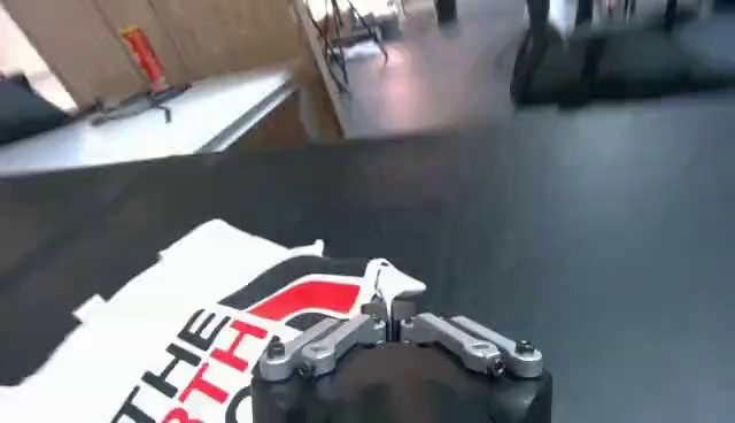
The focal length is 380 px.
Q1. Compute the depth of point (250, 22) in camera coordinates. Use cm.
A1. Looks like 128.0 cm.

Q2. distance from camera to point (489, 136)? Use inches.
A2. Point (489, 136) sits about 15.2 in away.

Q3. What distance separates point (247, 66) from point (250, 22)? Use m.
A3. It's about 0.155 m.

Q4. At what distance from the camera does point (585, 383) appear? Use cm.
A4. Approximately 17.7 cm.

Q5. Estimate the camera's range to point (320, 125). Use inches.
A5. It's about 48.1 in away.

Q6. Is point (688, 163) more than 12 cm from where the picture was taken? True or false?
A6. true

